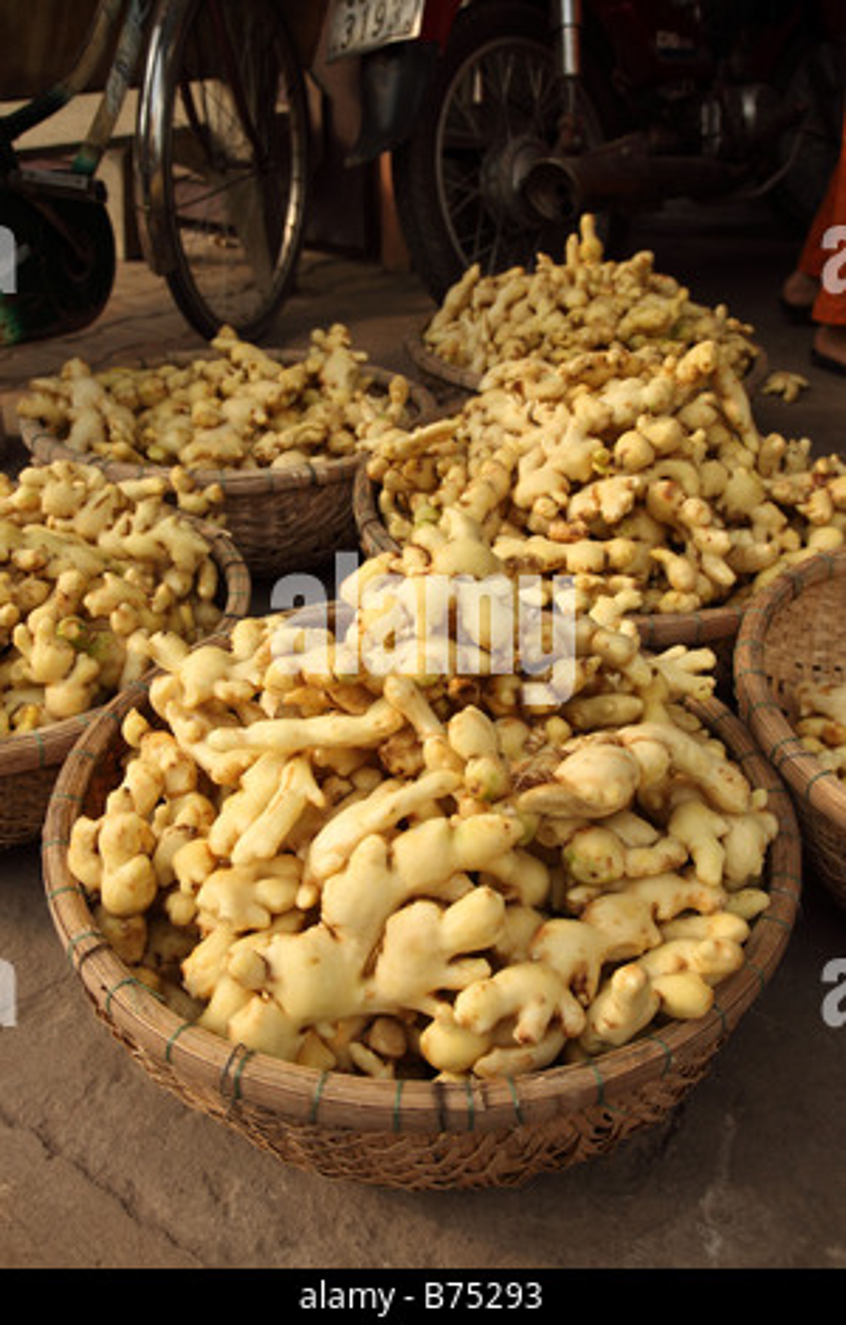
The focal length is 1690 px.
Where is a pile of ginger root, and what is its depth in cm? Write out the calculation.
Position in the image: (424, 847)
Opposite edges: (74, 830), (762, 858)
Span in pixels = √((762 − 74)² + (858 − 830)²) = 689 px
Actual span ≈ 46.3 cm
Distance = focal length × actual span / span in pixels = 1690 × 46.3 / 689 = 113.6 cm
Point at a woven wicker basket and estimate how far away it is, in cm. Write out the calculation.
Position in the image: (410, 1109)
Opposite edges: (88, 1002), (709, 1064)
Span in pixels = √((709 − 88)² + (1064 − 1002)²) = 624 px
Actual span ≈ 39.0 cm
Distance = focal length × actual span / span in pixels = 1690 × 39.0 / 624 = 105.6 cm
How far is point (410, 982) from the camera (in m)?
1.06
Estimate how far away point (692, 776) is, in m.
1.19
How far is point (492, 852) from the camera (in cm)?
107.4
